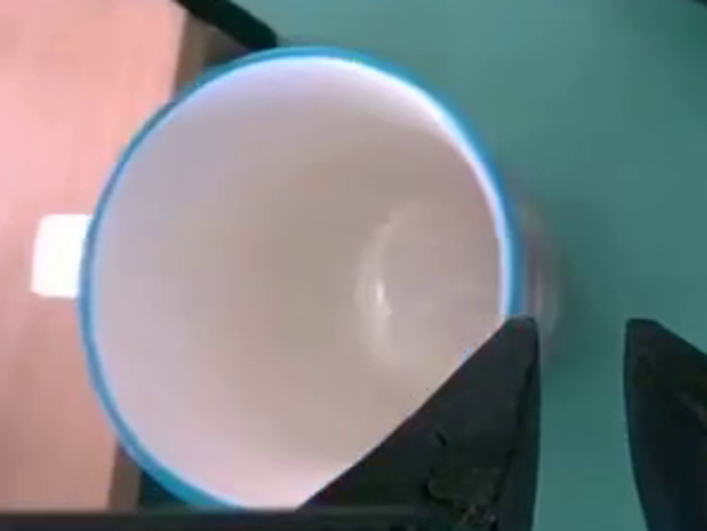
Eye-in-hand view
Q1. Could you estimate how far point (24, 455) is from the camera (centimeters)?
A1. 23.8 centimeters

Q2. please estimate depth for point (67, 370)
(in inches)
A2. 9.2 inches

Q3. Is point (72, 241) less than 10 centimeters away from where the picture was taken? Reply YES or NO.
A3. NO

